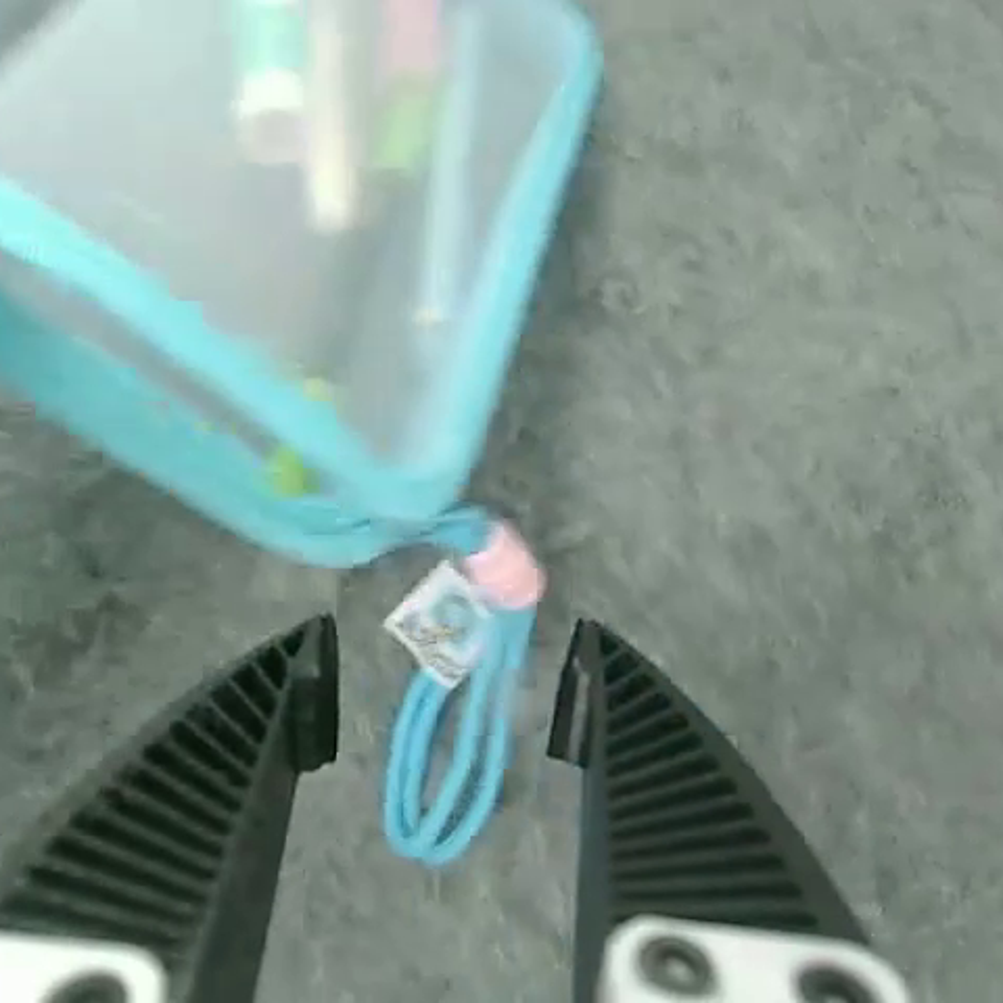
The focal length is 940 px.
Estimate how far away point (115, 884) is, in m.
0.08
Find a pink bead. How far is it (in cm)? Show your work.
Position in the image: (502, 569)
Endpoints: (484, 592), (529, 551)
Size in the image = √((529 - 484)² + (592 - 551)²) = 61 px
Physical size ≈ 1.8 cm
Depth = focal length · physical size / size in the image = 940 · 1.8 / 61 = 27.7 cm
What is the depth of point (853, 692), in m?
0.31
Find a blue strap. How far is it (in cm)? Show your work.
Position in the image: (433, 836)
Endpoints: (395, 723), (510, 742)
Size in the image = √((510 - 395)² + (742 - 723)²) = 117 px
Physical size ≈ 3.6 cm
Depth = focal length · physical size / size in the image = 940 · 3.6 / 117 = 28.9 cm
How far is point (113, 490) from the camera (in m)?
0.28
